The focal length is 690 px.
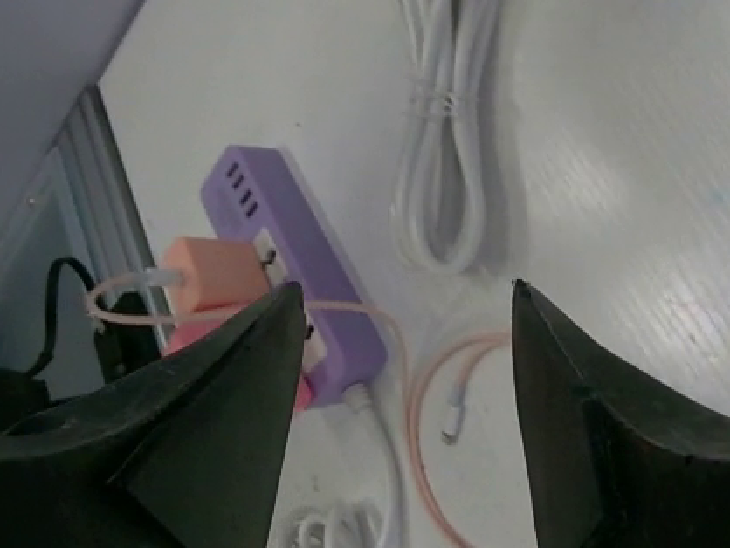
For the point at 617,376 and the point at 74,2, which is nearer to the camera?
the point at 617,376

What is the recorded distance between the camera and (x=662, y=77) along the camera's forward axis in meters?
0.255

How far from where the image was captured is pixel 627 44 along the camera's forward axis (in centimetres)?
26.5

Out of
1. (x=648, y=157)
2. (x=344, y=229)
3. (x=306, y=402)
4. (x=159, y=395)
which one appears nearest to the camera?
(x=159, y=395)

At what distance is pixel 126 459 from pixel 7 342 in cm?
74.8

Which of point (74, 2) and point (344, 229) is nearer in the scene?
point (344, 229)

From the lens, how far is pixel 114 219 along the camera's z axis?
1.881 feet

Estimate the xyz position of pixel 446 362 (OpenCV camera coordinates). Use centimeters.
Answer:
(4.0, 4.3, 33.8)

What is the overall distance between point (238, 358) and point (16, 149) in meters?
0.627

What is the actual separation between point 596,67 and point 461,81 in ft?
0.191

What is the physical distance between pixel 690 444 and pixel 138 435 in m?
0.055

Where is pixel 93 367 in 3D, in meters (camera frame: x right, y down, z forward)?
(-0.225, 0.076, 0.603)

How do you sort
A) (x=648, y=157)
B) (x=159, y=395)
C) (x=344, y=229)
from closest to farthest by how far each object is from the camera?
(x=159, y=395), (x=648, y=157), (x=344, y=229)

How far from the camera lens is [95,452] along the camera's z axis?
65 mm

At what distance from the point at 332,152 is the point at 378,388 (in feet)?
0.438

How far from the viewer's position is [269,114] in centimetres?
43.4

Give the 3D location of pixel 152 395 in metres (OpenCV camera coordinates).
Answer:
(-0.026, 0.015, 0.090)

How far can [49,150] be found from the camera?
0.656 meters

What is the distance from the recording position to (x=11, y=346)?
72.8 cm

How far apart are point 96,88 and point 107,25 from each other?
0.212ft

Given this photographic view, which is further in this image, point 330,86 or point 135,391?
point 330,86

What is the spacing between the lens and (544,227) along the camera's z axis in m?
0.296

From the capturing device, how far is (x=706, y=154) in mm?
245
